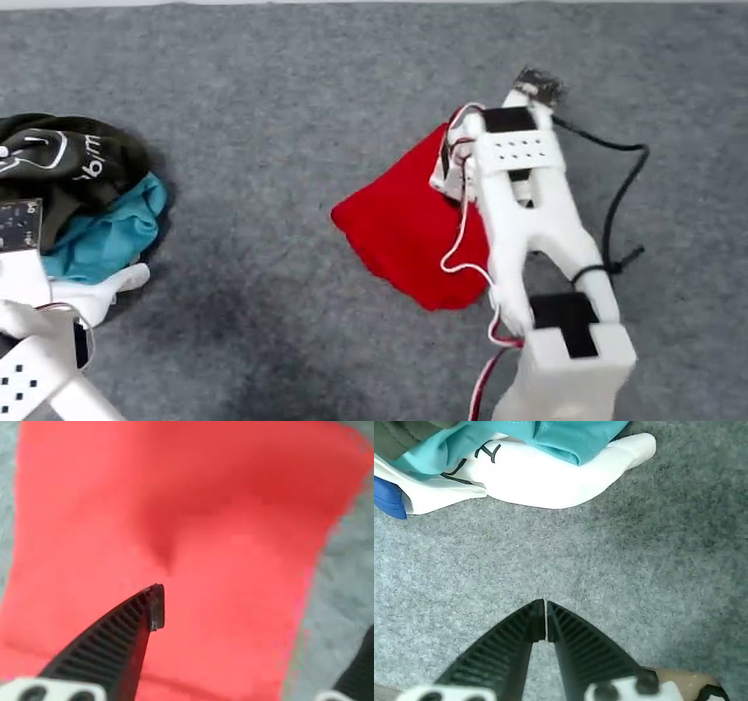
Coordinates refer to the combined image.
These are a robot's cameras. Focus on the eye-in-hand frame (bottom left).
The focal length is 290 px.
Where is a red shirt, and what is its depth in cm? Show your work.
Position in the image: (186, 508)
Edge pixels: (16, 527), (316, 563)
Apparent size = √((316 − 16)² + (563 − 527)²) = 302 px
True size ≈ 16.8 cm
Distance = focal length × true size / apparent size = 290 × 16.8 / 302 = 16.1 cm
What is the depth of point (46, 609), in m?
0.183
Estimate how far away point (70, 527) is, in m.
0.164
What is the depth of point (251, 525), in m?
0.151
